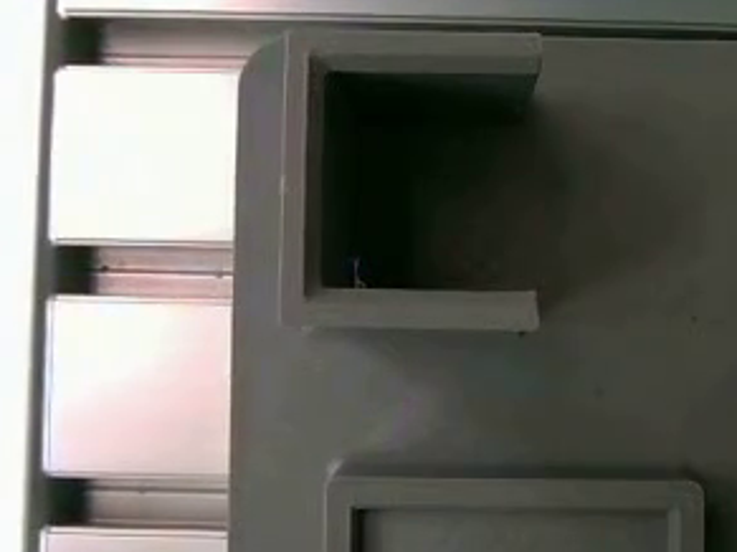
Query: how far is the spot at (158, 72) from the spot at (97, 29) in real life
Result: 1.6 centimeters
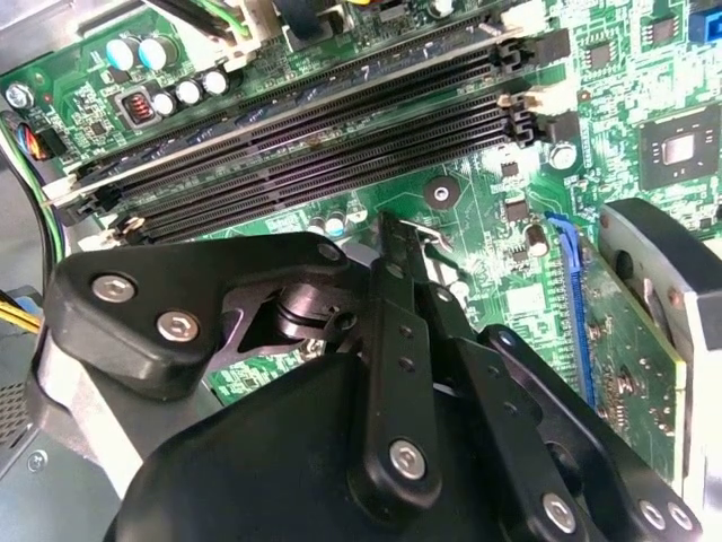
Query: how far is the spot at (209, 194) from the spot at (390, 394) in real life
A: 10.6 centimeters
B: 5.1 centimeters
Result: A: 10.6 centimeters
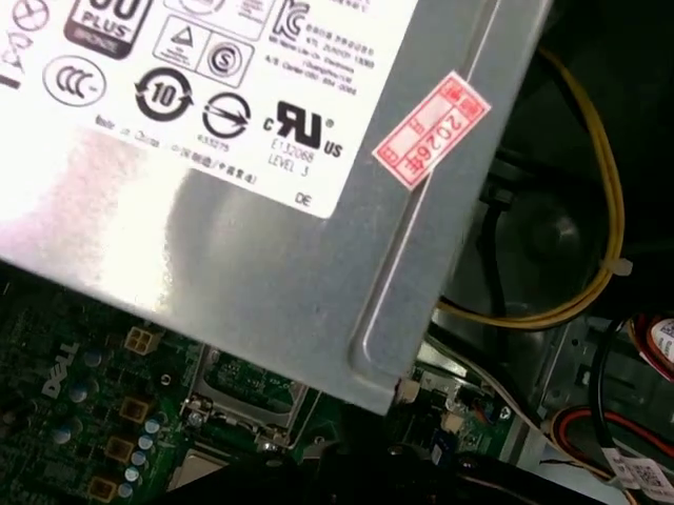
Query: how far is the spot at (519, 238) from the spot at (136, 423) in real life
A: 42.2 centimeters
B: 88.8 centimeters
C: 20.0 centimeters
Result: C: 20.0 centimeters
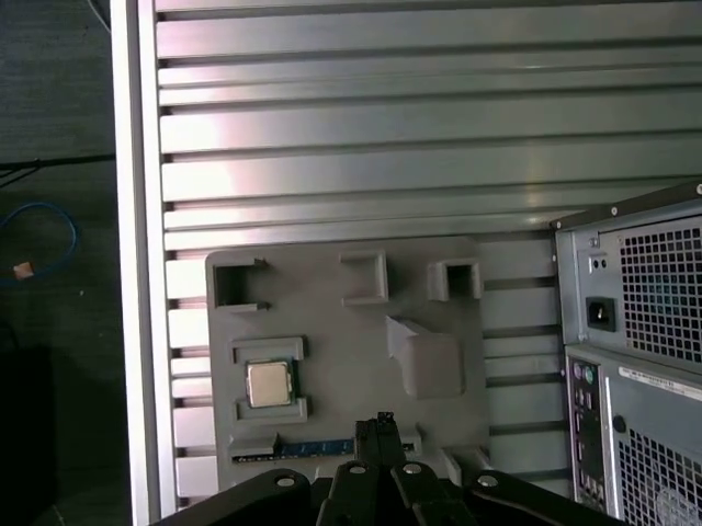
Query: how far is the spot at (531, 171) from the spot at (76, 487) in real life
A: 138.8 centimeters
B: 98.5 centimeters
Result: A: 138.8 centimeters
